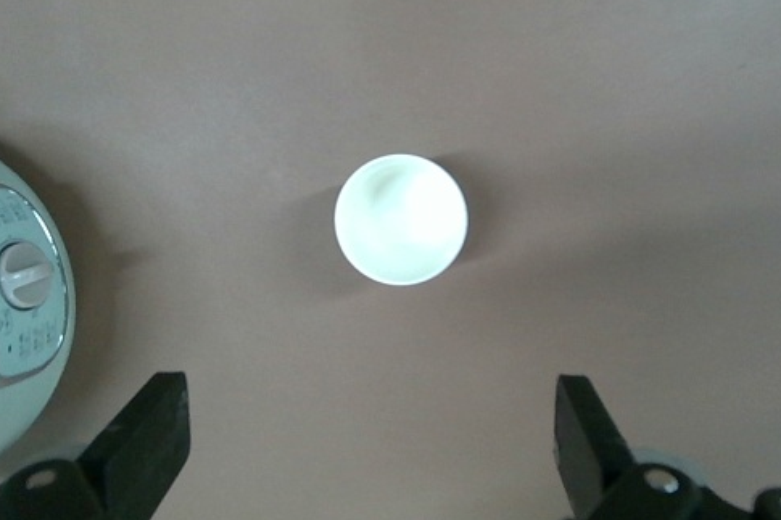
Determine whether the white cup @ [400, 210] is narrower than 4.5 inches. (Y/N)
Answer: Y.
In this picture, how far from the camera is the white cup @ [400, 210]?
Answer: I'd say 42.1 centimeters.
